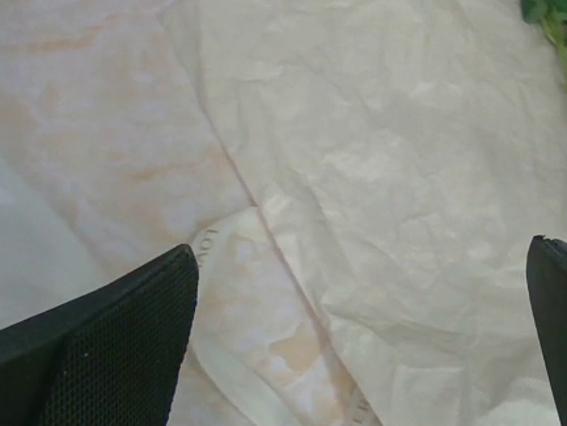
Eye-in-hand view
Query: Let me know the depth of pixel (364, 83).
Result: 0.472 m.
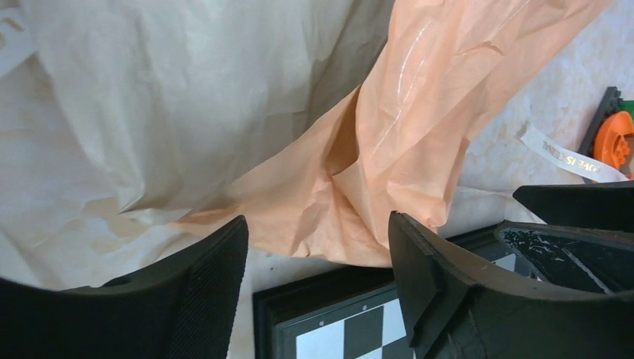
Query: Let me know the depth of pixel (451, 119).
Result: 0.236 m.
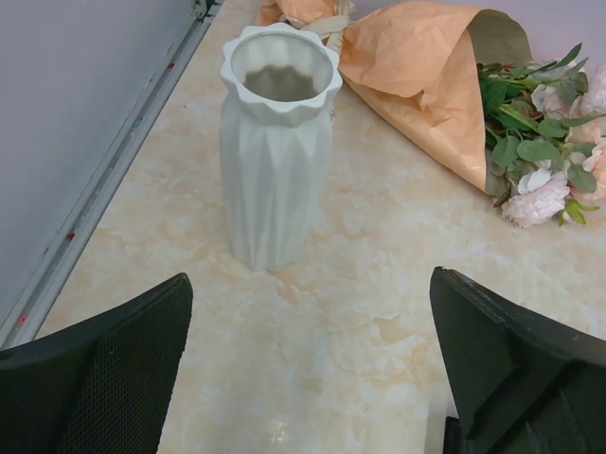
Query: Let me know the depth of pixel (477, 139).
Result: 0.472 m.
